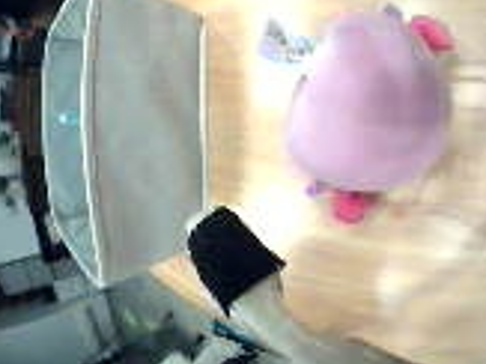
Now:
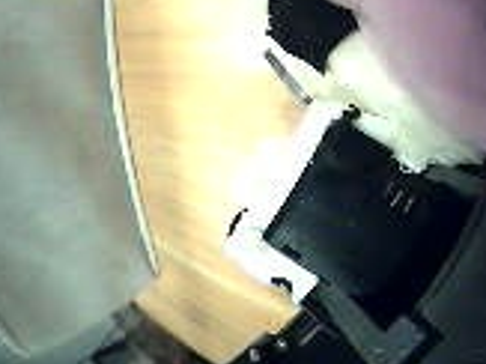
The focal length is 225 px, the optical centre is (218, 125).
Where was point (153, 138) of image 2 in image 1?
[226, 131]
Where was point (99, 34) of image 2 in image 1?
[198, 69]
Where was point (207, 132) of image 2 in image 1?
[263, 125]
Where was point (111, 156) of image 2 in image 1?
[196, 141]
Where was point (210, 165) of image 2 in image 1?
[262, 143]
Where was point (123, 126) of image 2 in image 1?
[204, 125]
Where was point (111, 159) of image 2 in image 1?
[196, 143]
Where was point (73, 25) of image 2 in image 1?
[187, 61]
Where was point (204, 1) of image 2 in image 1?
[268, 64]
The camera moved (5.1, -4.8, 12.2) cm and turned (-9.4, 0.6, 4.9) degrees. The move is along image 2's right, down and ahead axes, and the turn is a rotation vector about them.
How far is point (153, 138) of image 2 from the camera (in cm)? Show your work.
Same point in image 1: (226, 131)
Lens distortion: small
Corrected for the turn = (226, 131) rotated by (9.4, -0.6, -4.9) degrees = (223, 93)
Parallax in x = 223 − 153 = 70 px
Pixels from centre = 223 − 218 = 5 px
Depth = (focal length × move right − pixels from centre × move ahead) / parallax = (225 × 5.1 − 5 × 12.2) / 70 = (1147.5 − 61) / 70 = 1086.5 / 70 = 15.5 cm
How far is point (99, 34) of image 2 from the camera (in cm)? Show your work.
Same point in image 1: (198, 69)
Lens distortion: too large to triangulate
Estimated depth ≈ 14.9 cm
